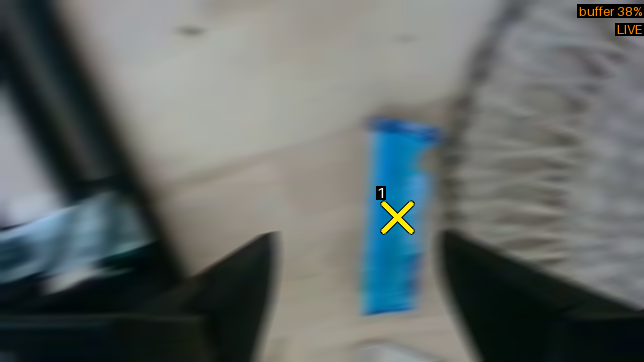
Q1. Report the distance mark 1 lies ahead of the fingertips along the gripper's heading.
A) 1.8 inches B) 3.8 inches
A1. B

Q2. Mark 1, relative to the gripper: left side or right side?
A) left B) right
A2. B

